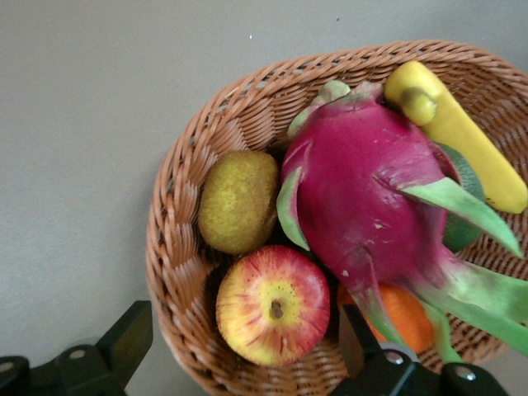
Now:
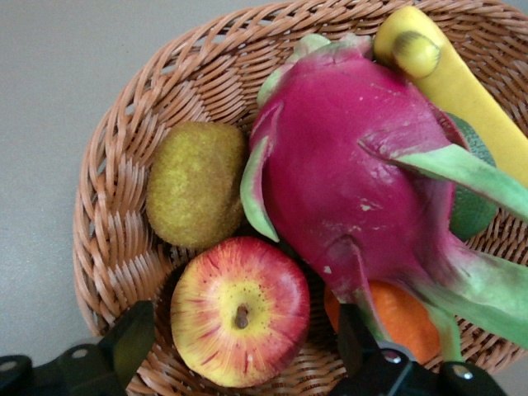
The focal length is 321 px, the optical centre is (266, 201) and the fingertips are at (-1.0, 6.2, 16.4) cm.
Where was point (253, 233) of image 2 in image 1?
[285, 242]
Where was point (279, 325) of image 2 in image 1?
[307, 316]
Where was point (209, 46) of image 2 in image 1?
[254, 91]
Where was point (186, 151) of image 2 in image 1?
[236, 176]
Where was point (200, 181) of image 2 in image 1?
[245, 200]
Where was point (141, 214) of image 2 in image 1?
[192, 224]
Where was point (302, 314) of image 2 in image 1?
[324, 308]
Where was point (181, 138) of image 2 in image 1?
[230, 165]
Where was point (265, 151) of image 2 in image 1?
[298, 178]
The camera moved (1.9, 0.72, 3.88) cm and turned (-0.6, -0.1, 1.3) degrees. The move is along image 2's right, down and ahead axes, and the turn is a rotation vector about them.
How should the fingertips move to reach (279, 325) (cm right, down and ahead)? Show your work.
Match in image 1: (307, 316)
Lens distortion: small
With the camera's turn undone = (307, 316) rotated by (0.6, 0.1, -1.3) degrees = (310, 311)
Shift in x = 310 − 279 = 31 px
Pixels from centre = 310 − 266 = 44 px
Depth = (focal length × move right − pixels from centre × move ahead) ÷ shift = (321 × 1.9 − 44 × 3.88) ÷ 31 = (609.9 − 170.72) ÷ 31 = 439.18 ÷ 31 = 14.2 cm
Right of the camera = (x − centre x) × depth ÷ focal length = (279 − 266) × 14.2 ÷ 321 = 0.6 cm
Down from the camera = (y − centre y) × depth ÷ focal length = (325 − 201) × 14.2 ÷ 321 = 5.5 cm
From the fingertips = (right, down, depth) − fingertips = (0.6, 5.5, 14.2) − (-1.0, 6.2, 16.4) = (1.6, -0.7, -2.2) cm
Would the fingertips close on that exact spot? yes
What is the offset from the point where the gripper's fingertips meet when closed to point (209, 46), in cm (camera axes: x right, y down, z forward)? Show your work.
Match in image 1: (254, 91)
Lens distortion: small
With the camera's turn undone = (254, 91) rotated by (0.6, 0.1, -1.3) degrees = (252, 88)
Shift in x = 252 − 209 = 43 px
Pixels from centre = 252 − 266 = -14 px
Depth = (focal length × move right − pixels from centre × move ahead) ÷ shift = (321 × 1.9 − (-14) × 3.88) ÷ 43 = (609.9 − (-54.32)) ÷ 43 = 664.22 ÷ 43 = 15.4 cm
Right of the camera = (x − centre x) × depth ÷ focal length = (209 − 266) × 15.4 ÷ 321 = -2.7 cm
Down from the camera = (y − centre y) × depth ÷ focal length = (46 − 201) × 15.4 ÷ 321 = -7.4 cm
From the fingertips = (right, down, depth) − fingertips = (-2.7, -7.4, 15.4) − (-1.0, 6.2, 16.4) = (-1.7, -13.6, -1.0) cm
Would the fingertips close on that exact spot? no
